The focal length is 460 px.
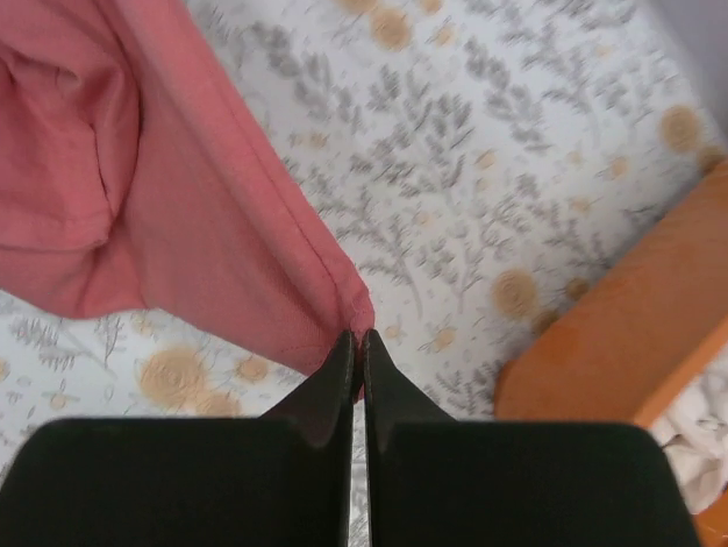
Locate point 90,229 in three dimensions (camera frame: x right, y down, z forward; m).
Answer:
(-0.140, -0.022, 0.231)

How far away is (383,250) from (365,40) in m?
0.157

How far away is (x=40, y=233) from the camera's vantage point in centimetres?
22.6

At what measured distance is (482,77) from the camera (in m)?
0.355

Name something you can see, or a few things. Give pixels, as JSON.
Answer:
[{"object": "shirt", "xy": [166, 218]}]

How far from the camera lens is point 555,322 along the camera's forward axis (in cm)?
34.0

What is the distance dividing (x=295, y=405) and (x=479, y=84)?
1.100ft

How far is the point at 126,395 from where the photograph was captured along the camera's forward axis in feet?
1.045

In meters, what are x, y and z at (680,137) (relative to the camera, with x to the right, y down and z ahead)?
(0.269, -0.115, 0.385)

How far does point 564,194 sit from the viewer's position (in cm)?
36.8

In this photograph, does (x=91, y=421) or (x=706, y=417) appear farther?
(x=706, y=417)

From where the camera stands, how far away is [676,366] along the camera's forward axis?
0.205 meters

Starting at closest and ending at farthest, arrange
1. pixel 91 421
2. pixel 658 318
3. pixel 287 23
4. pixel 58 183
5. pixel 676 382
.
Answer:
pixel 91 421 < pixel 676 382 < pixel 58 183 < pixel 658 318 < pixel 287 23

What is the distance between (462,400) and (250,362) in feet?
0.545

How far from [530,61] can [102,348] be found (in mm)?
386

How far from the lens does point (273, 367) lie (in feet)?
1.097

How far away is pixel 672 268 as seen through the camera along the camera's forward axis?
0.287 m

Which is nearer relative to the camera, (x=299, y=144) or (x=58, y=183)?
(x=58, y=183)
